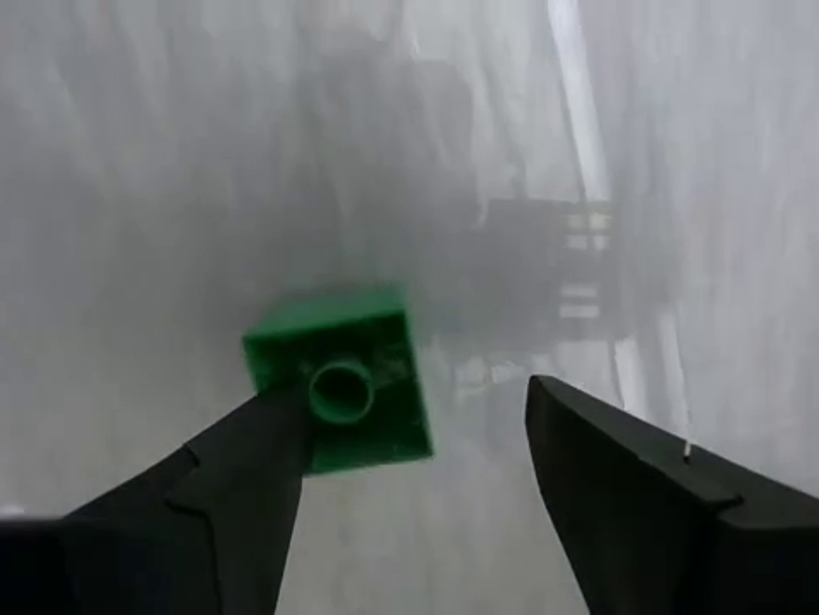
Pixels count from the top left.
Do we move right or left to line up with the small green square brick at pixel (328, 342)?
Left

